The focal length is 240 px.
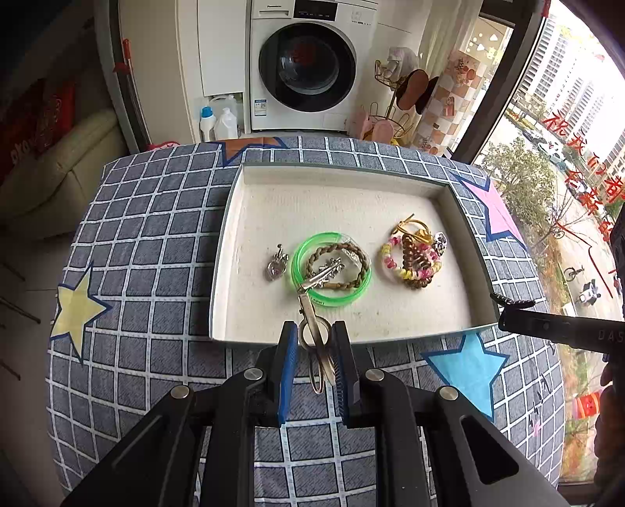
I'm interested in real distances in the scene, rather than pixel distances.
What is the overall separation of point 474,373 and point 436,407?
8.30 inches

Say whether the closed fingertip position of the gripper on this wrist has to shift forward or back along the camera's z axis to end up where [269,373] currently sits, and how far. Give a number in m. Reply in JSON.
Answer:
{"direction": "back", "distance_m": 0.049}

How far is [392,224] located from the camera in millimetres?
286

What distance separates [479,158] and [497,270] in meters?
1.068

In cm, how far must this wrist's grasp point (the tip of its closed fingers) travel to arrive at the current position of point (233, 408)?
7.4

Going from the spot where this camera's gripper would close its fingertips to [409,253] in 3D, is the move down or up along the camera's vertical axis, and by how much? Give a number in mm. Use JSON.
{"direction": "up", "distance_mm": 49}

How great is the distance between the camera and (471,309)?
0.242 m

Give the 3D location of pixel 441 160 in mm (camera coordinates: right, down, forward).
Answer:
(243, -206, 387)

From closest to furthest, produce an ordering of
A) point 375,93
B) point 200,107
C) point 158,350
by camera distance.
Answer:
point 158,350, point 200,107, point 375,93

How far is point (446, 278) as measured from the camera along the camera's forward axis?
0.257 m

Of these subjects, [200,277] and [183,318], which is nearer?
[183,318]

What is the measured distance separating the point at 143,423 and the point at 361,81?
4.784 feet

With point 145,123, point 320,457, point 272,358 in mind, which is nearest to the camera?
point 272,358

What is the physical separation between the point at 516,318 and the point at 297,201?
26.2 cm

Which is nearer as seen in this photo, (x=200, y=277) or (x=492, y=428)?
(x=492, y=428)

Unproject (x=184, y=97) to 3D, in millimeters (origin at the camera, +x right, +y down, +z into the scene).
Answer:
(-557, -721, 724)

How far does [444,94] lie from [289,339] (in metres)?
1.074

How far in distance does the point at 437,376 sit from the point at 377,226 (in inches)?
7.25

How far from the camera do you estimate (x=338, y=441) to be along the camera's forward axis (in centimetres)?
16.8

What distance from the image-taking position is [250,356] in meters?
0.198

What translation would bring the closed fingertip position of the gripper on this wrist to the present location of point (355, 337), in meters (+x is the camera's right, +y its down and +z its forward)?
(0.038, 0.030, 0.084)

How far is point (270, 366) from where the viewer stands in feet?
0.286

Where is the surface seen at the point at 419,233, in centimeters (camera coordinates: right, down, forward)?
(12.9, -4.2, 27.6)

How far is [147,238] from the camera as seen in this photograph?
0.792 feet

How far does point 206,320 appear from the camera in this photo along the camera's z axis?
0.681ft

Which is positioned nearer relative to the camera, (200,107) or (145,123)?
(145,123)

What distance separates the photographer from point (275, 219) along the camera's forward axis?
0.884 feet
